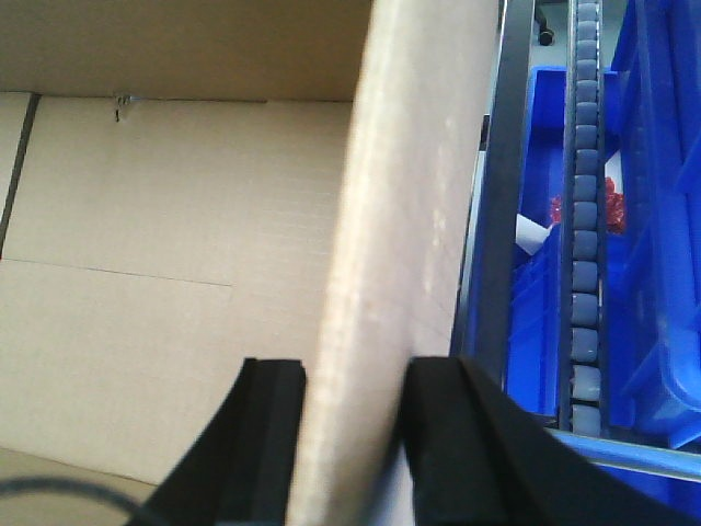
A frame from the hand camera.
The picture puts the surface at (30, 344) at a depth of 374 millimetres.
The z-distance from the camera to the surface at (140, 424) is 340 millimetres.
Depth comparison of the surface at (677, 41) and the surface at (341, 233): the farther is the surface at (677, 41).
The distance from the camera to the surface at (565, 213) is 540 millimetres.
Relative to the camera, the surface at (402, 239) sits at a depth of 96 millimetres.
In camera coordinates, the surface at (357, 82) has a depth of 319 millimetres.
